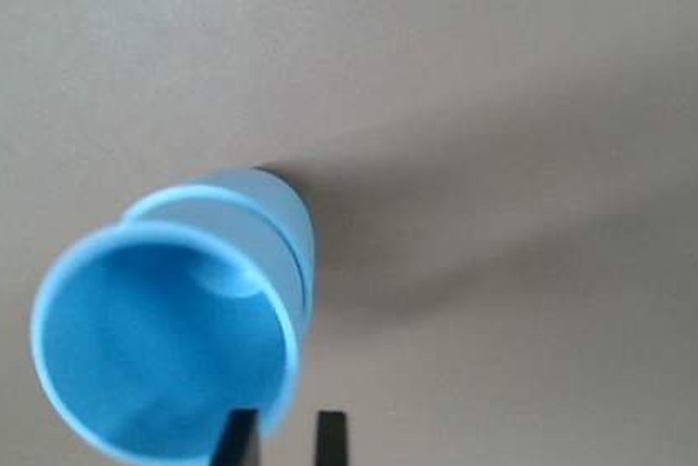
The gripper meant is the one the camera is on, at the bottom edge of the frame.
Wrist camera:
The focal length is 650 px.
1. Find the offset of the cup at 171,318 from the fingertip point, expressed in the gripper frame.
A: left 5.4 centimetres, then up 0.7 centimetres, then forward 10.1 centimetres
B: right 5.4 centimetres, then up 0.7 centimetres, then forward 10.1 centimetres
A: left 5.4 centimetres, then up 0.7 centimetres, then forward 10.1 centimetres
